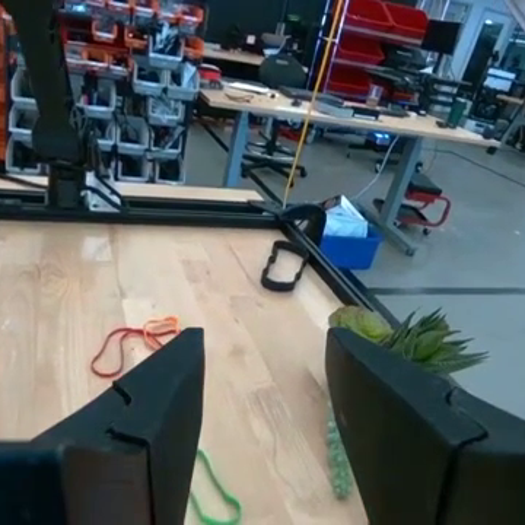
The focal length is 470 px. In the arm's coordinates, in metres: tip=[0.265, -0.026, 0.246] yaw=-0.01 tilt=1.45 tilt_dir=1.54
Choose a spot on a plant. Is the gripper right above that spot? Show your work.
Plant: at (422, 340)
Going straight down, the gripper lands: below the picture
Error right in the picture ~ 0.197 m
Error up in the picture ~ 0.254 m
Picture right, in the arm's axes = (cos(yaw), sin(yaw)) = (cos(-0.01), sin(-0.01)) = (1.000, -0.010)
Picture up, in the arm's axes = (-sin(yaw), cos(yaw)) = (0.010, 1.000)
Move = error right * picture right + error up * picture up = 0.197 * (1.000, -0.010) + 0.254 * (0.010, 1.000) = (0.200, 0.252) m
Goal = tip + move = (0.265, -0.026) + (0.200, 0.252) = (0.465, 0.226) m
Distance to move = sqrt(0.200**2 + 0.252**2) = 0.322 m
Lined up (within 0.02 m)? 0.322 >= 0.02, so no
